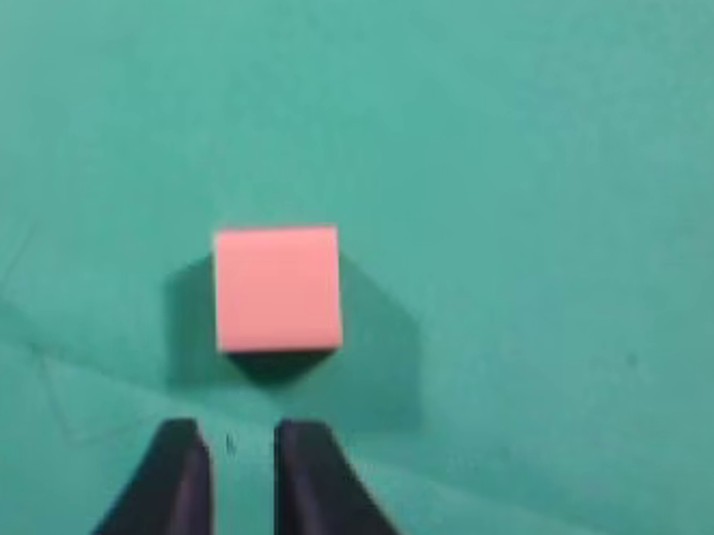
Operator: Work out how far the cube block near (279, 287) is from the camera's viewpoint. Give it in centimetres. Digits only.
Robot: 26.0
Operator: Please tell me the depth of point (121, 108) as seen from the camera. Give it in centimetres. Digits only.
Robot: 29.5
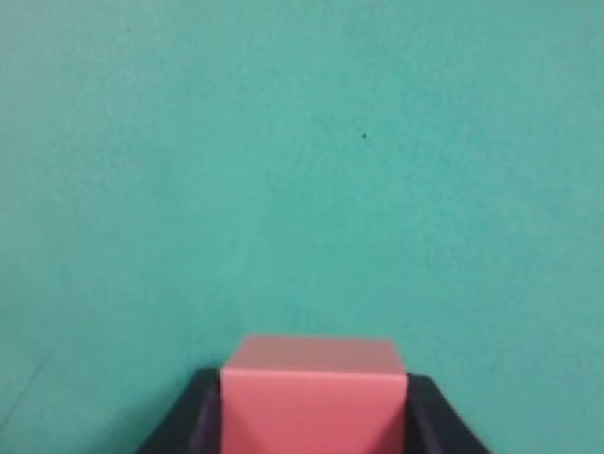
Operator: Work out how far the cube near (312, 441) is from the camera's viewpoint. Give it in centimetres. Digits only.
Robot: 10.9
Operator: Please tell me the depth of point (196, 407) as seen from the camera. Give it in centimetres. Digits only.
Robot: 10.2
